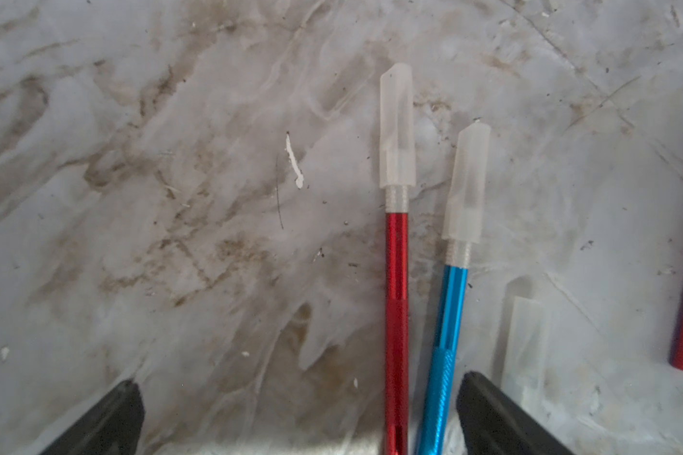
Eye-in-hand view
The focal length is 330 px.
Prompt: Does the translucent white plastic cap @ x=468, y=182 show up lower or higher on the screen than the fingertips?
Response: The translucent white plastic cap @ x=468, y=182 is higher in the shot.

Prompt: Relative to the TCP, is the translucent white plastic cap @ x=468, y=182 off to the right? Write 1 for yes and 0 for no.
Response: 1

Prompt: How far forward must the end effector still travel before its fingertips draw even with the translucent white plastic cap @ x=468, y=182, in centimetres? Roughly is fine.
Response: Ignoring sideways offset, the translucent white plastic cap @ x=468, y=182 is ahead of the fingertips along the approach axis by 5 cm.

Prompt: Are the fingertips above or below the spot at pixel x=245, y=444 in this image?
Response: The fingertips appear above the spot at pixel x=245, y=444 in the image.

